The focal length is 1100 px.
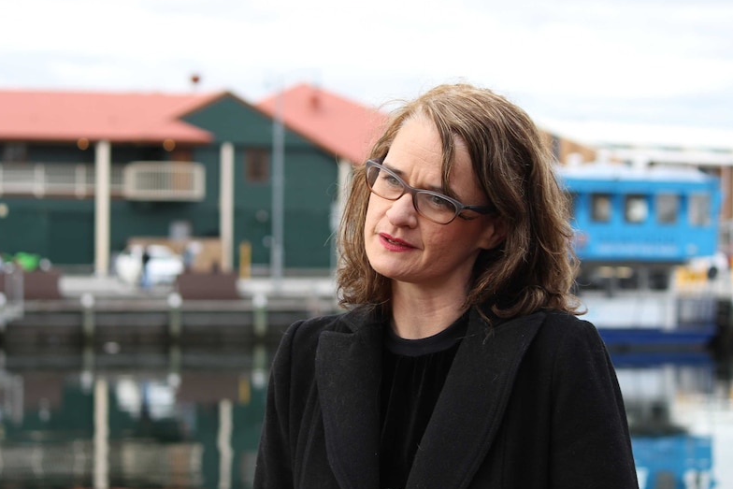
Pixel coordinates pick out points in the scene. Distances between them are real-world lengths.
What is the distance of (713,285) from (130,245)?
767 inches

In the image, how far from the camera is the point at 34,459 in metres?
13.8

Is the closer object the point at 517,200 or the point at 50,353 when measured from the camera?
the point at 517,200

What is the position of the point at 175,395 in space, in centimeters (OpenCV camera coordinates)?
(-329, 261, 1897)

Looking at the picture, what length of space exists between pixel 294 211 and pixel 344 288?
3715 centimetres

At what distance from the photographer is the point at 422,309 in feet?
6.86

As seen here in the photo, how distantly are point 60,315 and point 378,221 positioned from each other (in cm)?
2399

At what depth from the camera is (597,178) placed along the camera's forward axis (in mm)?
27048

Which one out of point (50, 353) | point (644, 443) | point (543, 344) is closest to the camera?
point (543, 344)

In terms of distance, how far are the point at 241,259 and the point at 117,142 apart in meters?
6.18

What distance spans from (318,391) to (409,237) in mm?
344

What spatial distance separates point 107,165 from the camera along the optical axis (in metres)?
39.0

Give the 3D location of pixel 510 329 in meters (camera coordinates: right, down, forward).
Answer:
(0.26, 0.15, 1.96)

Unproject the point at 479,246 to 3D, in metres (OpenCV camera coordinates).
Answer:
(0.21, 0.00, 2.09)

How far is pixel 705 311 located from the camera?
88.4 ft

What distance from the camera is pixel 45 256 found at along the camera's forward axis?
38040mm

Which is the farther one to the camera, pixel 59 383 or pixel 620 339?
pixel 620 339

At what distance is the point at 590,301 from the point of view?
989 inches

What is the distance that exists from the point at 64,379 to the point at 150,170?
18.4 m

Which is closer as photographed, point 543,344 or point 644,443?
point 543,344

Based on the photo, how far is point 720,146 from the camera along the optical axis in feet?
221

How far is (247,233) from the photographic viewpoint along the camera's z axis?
3896 cm

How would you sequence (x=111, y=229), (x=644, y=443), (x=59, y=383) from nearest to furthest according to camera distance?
1. (x=644, y=443)
2. (x=59, y=383)
3. (x=111, y=229)
